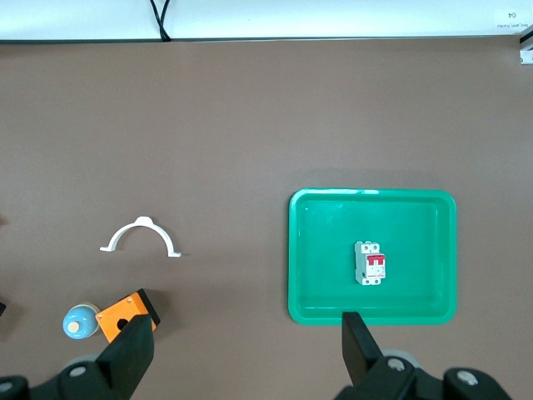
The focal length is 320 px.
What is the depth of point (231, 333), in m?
0.64
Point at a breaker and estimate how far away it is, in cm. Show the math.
Location: (369, 258)
Endpoints: (370, 242), (370, 284)
Size in pixels = 284 - 242 = 42 px
Real size ≈ 7.9 cm
Depth = focal length * real size / size in pixels = 320 * 7.9 / 42 = 60.2 cm
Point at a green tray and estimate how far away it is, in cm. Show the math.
Location: (411, 222)
Endpoints: (289, 256), (455, 256)
Size in pixels = 455 - 289 = 166 px
Real size ≈ 32.7 cm
Depth = focal length * real size / size in pixels = 320 * 32.7 / 166 = 63.0 cm
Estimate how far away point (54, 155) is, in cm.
63.0
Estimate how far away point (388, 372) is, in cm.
10.0
